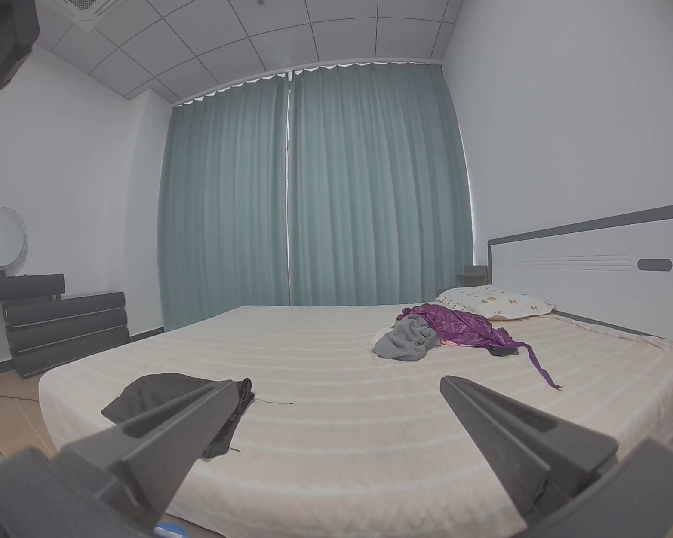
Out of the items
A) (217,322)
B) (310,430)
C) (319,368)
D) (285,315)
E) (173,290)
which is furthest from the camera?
(173,290)

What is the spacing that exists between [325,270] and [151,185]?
88.00 inches

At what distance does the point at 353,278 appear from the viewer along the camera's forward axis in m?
1.950

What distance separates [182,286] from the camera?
2.143 m

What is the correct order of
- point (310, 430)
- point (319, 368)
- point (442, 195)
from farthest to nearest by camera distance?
point (442, 195)
point (319, 368)
point (310, 430)

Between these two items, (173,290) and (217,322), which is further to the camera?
(173,290)

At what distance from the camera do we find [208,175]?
2081 millimetres

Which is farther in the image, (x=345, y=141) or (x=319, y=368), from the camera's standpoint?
(x=345, y=141)

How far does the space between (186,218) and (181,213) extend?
0.114 meters

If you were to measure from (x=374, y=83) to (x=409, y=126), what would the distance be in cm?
62.6

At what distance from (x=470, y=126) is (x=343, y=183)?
49.89 inches

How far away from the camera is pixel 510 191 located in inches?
47.96

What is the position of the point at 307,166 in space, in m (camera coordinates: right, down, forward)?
(-0.265, -0.955, 1.956)

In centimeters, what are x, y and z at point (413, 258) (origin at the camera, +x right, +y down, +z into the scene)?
(67.2, -9.3, 189.9)

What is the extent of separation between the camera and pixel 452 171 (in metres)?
1.823

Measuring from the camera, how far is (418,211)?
73.73 inches

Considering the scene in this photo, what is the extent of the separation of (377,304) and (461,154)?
1609mm

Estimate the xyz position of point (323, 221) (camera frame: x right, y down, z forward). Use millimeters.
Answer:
(-117, -425, 1958)

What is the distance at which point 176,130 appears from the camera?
2.131 metres

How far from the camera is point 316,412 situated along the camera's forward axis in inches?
15.78

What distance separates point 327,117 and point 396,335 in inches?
83.27

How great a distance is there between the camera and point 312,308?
5.283ft
